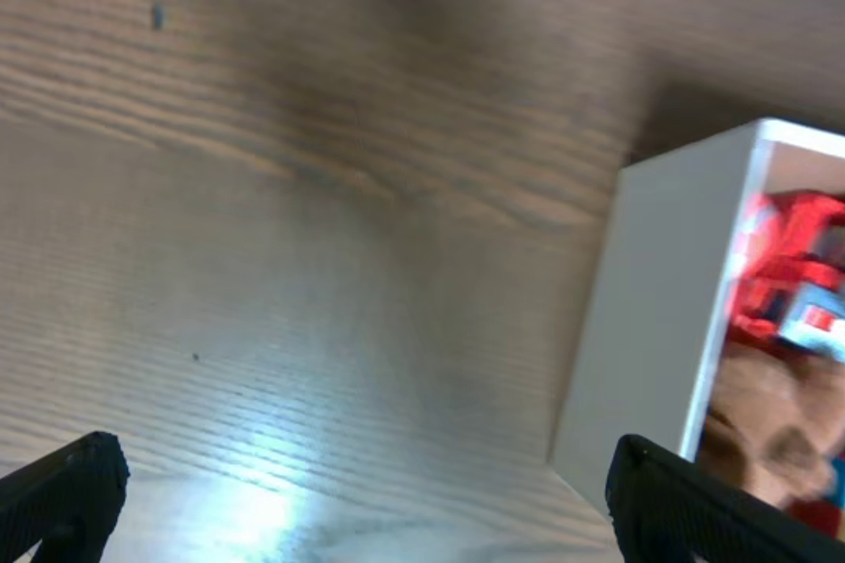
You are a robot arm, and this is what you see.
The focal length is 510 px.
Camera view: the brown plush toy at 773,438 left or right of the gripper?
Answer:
Right.
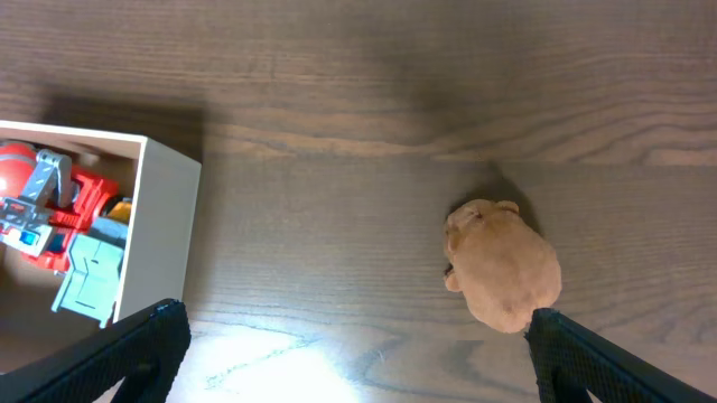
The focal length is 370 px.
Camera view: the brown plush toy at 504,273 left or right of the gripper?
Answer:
Right.
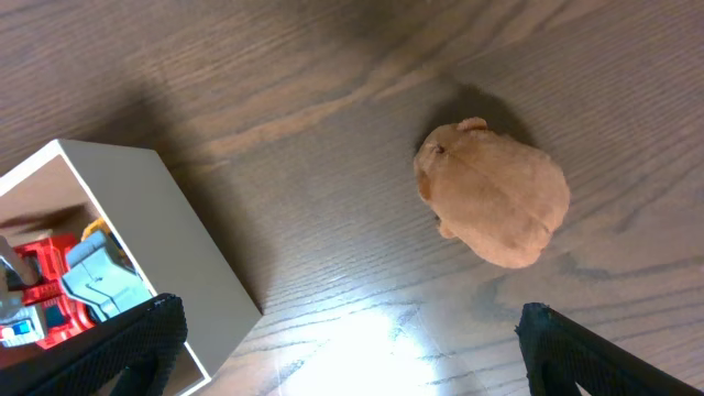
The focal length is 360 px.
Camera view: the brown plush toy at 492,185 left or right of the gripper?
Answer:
Right.
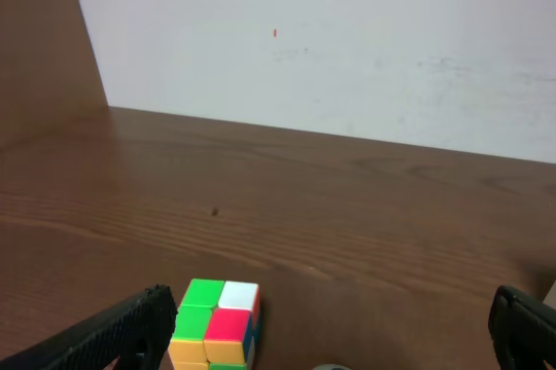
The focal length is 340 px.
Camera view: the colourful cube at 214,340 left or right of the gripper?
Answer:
Left.
